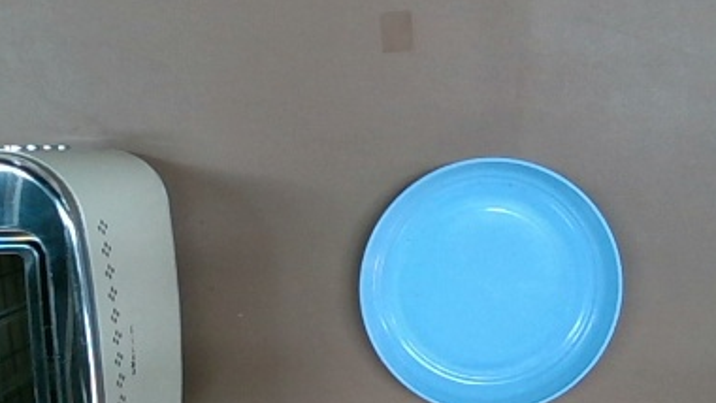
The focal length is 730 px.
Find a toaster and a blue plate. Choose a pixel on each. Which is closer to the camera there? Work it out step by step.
Toaster: at (40, 247), depth ≈ 38.8 cm
Blue plate: at (492, 279), depth ≈ 56.4 cm
Comparison: 38.8 < 56.4
Answer: toaster
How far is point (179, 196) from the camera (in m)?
0.57
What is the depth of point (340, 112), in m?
0.56
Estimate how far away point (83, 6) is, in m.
0.55
